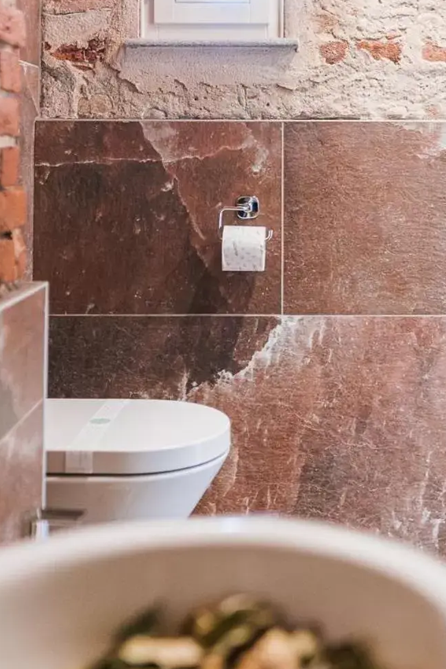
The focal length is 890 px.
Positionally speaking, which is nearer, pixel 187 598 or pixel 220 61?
pixel 187 598

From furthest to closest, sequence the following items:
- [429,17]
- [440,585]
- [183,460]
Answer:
[429,17]
[183,460]
[440,585]

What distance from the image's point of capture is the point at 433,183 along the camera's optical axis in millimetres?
2278

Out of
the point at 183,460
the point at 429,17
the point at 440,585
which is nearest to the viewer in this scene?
the point at 440,585

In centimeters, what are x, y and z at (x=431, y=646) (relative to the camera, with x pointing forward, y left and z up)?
(51, -12, -18)

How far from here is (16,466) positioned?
1115 mm

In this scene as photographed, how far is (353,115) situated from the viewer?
2.28m

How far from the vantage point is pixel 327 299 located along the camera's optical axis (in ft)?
7.63

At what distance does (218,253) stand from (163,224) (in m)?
0.16

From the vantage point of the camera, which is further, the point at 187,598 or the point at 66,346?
the point at 66,346

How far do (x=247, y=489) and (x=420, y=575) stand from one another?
6.03 feet

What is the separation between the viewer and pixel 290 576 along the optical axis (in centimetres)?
62

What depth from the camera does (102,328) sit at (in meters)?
2.37

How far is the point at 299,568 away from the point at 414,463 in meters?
1.79

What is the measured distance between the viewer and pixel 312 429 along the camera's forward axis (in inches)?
92.7

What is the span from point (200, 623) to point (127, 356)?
5.81 ft

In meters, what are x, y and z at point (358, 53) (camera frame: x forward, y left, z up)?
(2.26, -0.35, 0.74)

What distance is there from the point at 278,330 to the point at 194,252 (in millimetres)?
298

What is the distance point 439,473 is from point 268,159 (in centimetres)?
93

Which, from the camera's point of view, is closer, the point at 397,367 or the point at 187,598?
the point at 187,598

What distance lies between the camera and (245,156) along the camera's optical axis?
2298 mm

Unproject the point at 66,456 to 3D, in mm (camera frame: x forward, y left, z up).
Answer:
(1616, 272, -211)

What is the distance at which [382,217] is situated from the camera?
90.6 inches
